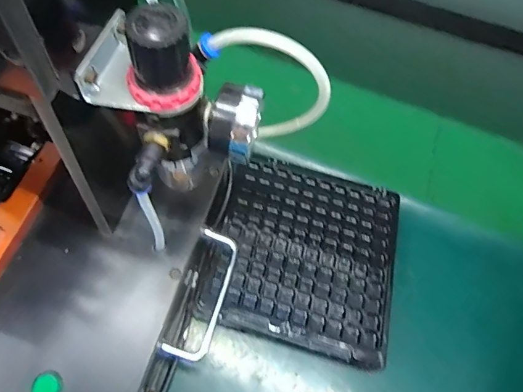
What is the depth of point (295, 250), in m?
0.368
